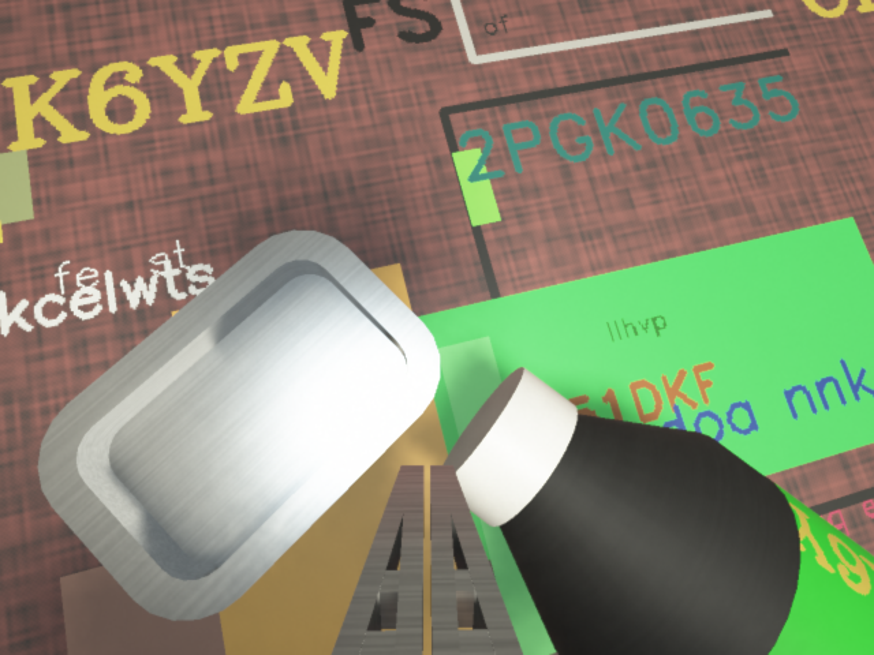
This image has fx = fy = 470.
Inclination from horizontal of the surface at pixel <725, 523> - 34°
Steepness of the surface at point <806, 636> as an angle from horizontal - 2°
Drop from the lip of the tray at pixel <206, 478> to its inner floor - 1.1 cm
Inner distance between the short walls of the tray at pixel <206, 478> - 6.6 cm
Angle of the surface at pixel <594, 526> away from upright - 60°
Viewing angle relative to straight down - 12°
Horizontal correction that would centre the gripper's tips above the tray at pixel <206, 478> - 3.9 cm
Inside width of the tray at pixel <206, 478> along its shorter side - 4.0 cm
